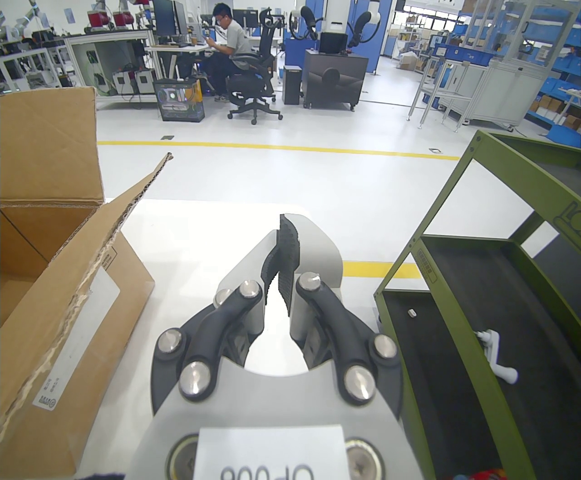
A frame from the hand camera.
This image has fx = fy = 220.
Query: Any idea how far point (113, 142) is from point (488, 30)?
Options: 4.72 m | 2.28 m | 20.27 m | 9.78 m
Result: 4.72 m
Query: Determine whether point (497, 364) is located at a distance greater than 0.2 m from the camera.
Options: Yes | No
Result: Yes
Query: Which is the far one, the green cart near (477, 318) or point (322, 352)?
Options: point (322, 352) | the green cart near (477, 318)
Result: the green cart near (477, 318)
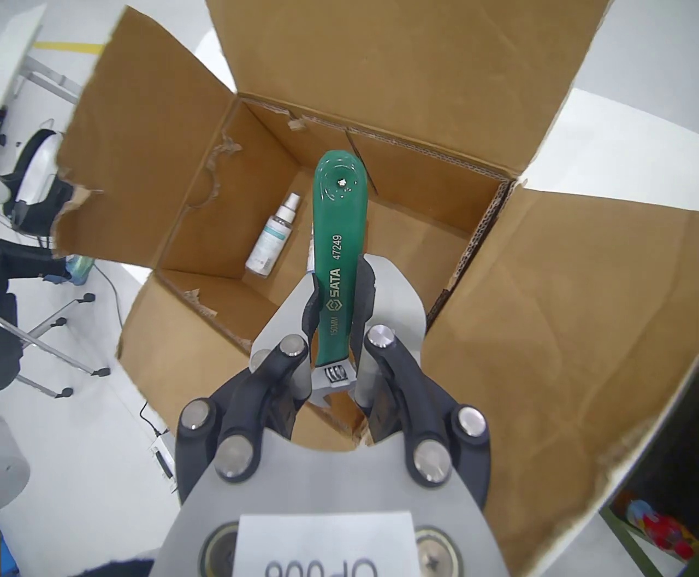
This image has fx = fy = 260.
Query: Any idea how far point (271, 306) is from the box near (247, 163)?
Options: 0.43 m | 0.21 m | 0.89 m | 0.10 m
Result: 0.21 m
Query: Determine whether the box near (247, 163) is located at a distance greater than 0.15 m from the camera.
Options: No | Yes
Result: Yes
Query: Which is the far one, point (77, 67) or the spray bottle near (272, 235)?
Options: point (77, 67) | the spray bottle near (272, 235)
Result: point (77, 67)
